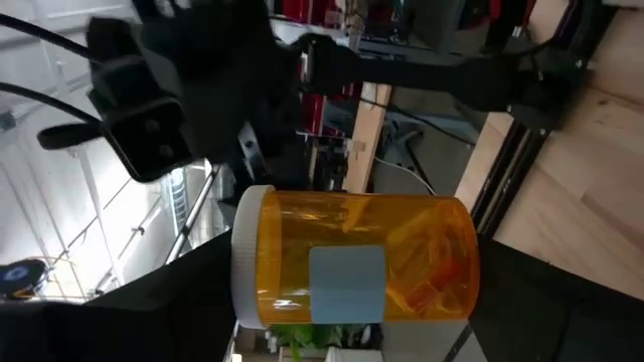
> camera to pixel <221, 306> distance pls
I need it in metres.
Roughly 0.080 metres from the viewpoint.
> is pixel <109, 97> more distant from the lens than pixel <571, 124>
No
> please estimate depth for pixel <485, 44>
I need it in metres.
The depth is 1.959 metres.
> What distance is there between pixel <203, 209> and pixel <571, 124> in metres?
Roughly 5.544 metres.
> What depth would a depth sensor at the camera report for pixel <431, 165> in metres?
Close to 3.129 metres.
> Camera-to-pixel <566, 191> range in metres?
Roughly 0.500 metres from the viewpoint.
> In the actual world, pixel <566, 191> is how far from pixel <485, 44> in metres?
I get 1.796 metres.
> Guess how far pixel <203, 209> is from the lens. I need it in metres.
The depth is 5.469 metres.
